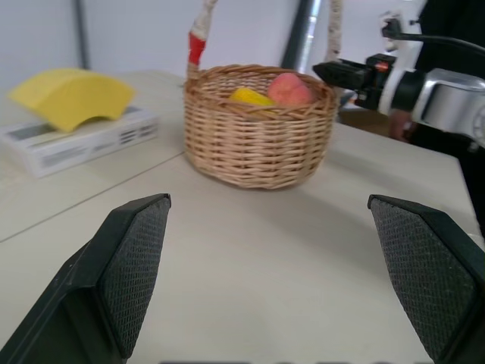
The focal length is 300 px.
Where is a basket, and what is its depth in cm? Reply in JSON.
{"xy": [248, 145], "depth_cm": 32.3}
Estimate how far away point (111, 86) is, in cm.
38.1
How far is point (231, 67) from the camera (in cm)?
43.2
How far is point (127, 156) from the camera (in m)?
0.396
